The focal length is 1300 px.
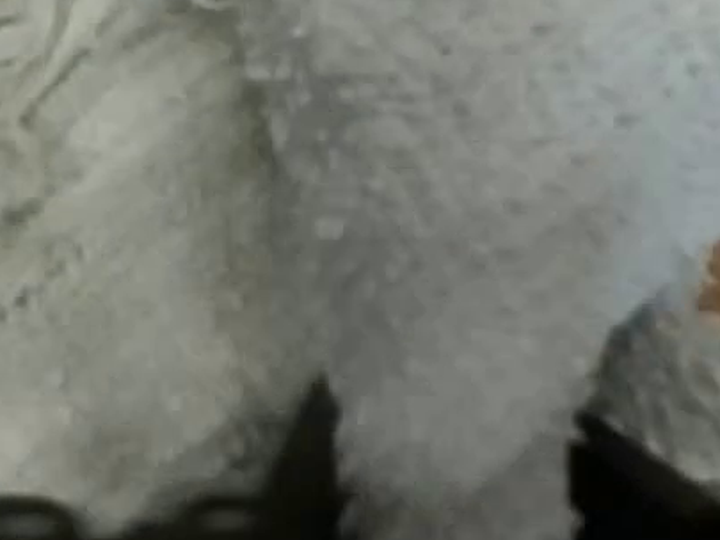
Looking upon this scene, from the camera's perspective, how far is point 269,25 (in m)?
0.152

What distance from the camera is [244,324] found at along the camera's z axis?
16.0 cm

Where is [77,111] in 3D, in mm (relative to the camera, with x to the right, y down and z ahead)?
(-36, -21, 165)

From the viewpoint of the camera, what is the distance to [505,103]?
14.5 centimetres

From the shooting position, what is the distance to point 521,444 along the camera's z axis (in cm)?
13.9

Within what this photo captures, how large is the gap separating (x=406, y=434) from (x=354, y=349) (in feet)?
0.039

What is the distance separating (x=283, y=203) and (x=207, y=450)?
0.031 metres

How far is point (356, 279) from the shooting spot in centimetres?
14.6

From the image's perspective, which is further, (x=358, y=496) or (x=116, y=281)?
(x=116, y=281)

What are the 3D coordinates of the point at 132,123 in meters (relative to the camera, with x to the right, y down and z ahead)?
(-0.029, -0.019, 0.165)

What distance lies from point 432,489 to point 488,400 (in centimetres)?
1.1

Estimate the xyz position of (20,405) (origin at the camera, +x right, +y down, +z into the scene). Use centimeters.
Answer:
(-4.3, 1.7, 16.0)

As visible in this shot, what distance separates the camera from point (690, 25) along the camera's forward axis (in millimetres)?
150

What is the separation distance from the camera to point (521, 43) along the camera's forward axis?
14.5 centimetres

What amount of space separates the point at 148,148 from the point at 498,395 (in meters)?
0.056

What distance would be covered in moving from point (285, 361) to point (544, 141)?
0.040 meters

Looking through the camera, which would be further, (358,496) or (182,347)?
(182,347)

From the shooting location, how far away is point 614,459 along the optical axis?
0.143 metres

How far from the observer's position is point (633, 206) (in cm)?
14.7

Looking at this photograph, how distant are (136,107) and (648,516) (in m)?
0.080
